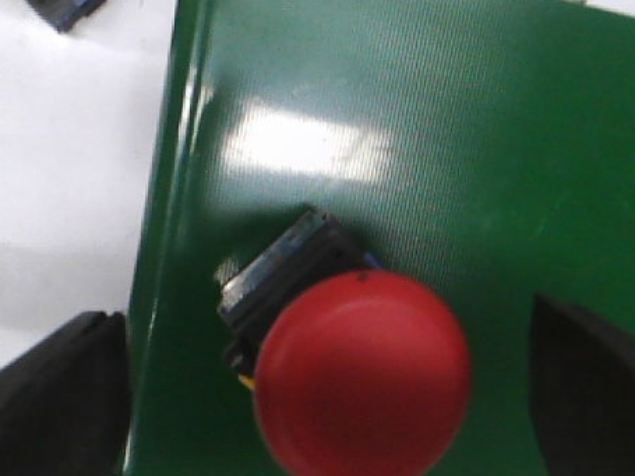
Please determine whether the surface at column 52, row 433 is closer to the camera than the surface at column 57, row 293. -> yes
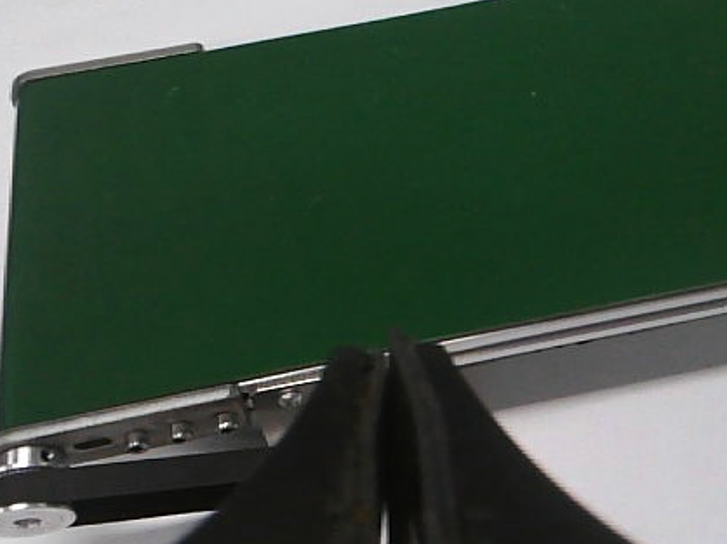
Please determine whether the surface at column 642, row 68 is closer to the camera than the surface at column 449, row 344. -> no
